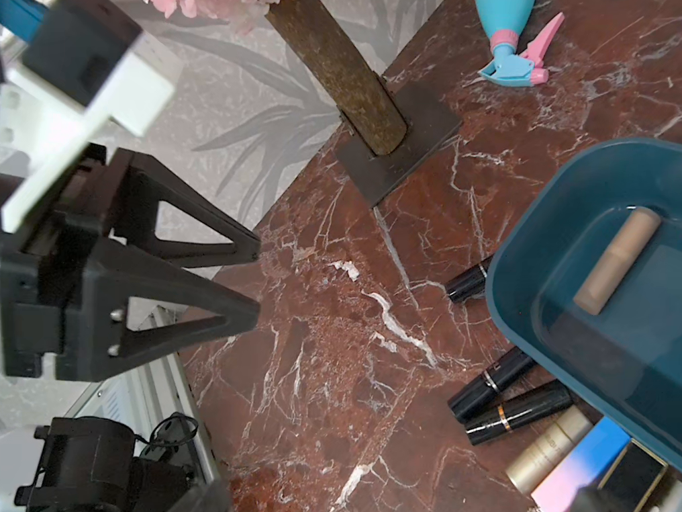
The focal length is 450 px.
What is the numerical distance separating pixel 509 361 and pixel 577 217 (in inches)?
4.83

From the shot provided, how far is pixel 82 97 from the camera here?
0.608ft

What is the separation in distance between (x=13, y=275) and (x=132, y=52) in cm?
9.2

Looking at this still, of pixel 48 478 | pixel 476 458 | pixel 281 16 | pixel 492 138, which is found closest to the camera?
pixel 476 458

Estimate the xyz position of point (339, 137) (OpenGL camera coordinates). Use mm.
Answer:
(2, 162, -665)

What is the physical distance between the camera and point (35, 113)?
0.641ft

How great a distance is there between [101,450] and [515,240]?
15.45 inches

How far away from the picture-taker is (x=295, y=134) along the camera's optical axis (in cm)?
73.6

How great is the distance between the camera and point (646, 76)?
392mm

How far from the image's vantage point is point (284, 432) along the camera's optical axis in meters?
0.463

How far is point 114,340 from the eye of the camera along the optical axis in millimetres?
224

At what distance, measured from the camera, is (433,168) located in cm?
51.0

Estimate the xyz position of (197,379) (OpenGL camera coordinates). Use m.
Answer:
(-0.176, -0.143, -0.595)

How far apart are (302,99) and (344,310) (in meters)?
0.368

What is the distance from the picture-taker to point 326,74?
48.9cm

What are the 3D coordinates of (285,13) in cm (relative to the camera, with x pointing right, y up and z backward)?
(-5.1, 21.6, -43.8)

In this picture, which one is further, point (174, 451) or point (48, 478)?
point (174, 451)

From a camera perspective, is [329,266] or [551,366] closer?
[551,366]

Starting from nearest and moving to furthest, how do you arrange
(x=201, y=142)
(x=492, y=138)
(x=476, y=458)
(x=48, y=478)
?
(x=476, y=458)
(x=48, y=478)
(x=492, y=138)
(x=201, y=142)

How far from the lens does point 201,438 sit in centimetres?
53.1

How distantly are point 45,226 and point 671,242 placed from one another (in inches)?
15.03

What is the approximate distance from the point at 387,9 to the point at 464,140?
33.5 centimetres

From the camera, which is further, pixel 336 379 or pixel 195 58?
pixel 195 58
